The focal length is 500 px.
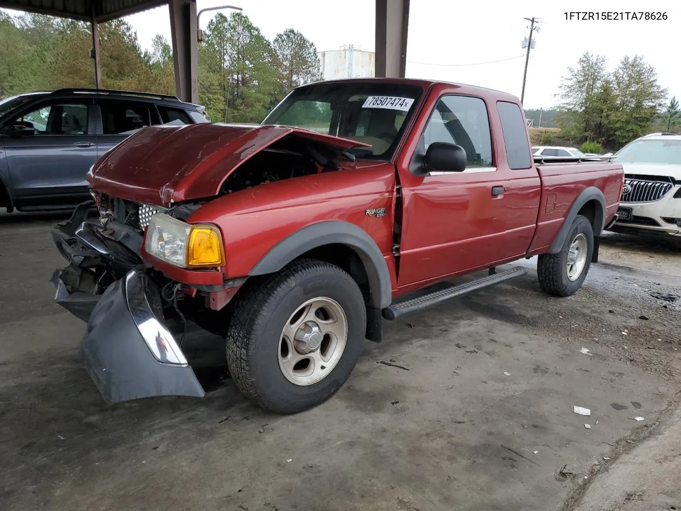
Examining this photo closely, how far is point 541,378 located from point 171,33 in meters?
14.3

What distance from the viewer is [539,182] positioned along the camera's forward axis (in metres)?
4.29

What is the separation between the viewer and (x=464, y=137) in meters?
3.68

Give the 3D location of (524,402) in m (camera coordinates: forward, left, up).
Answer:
(3.11, -1.14, -0.92)

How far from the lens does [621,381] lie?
3449 millimetres

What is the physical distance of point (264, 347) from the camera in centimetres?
254

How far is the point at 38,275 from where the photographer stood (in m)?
5.14

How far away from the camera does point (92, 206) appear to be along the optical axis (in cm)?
373

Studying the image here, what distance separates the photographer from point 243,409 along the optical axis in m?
2.89

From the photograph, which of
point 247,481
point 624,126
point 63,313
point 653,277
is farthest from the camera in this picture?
point 624,126

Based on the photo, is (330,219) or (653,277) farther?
(653,277)

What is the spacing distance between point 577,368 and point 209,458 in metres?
2.65

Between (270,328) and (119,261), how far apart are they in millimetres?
994

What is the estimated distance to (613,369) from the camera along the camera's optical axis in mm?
3631

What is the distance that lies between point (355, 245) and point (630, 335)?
9.59 ft

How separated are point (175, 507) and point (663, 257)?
769 cm

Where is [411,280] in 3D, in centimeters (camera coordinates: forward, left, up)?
(340, -48, -17)

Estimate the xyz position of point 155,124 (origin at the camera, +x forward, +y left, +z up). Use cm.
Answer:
(834, 310, 219)

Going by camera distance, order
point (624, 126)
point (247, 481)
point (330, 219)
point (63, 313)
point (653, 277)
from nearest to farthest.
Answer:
point (247, 481) < point (330, 219) < point (63, 313) < point (653, 277) < point (624, 126)

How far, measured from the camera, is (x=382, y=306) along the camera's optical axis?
10.3ft

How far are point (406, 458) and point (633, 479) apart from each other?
3.57ft

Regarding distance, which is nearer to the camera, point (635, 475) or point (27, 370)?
point (635, 475)
